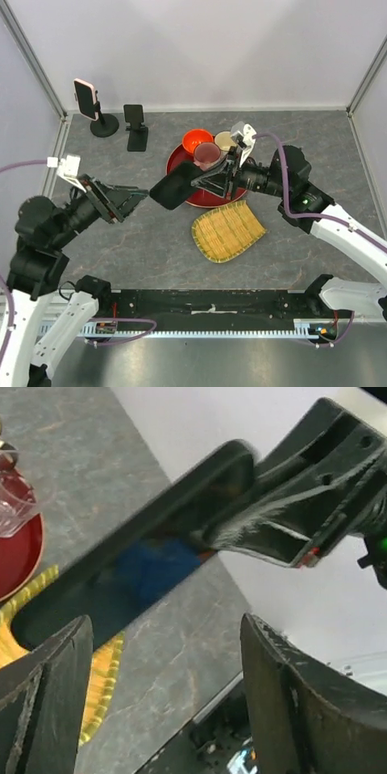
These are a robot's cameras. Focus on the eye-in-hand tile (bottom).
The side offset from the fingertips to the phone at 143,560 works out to 1.3 cm to the left.
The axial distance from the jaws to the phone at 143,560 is 6.8 cm.
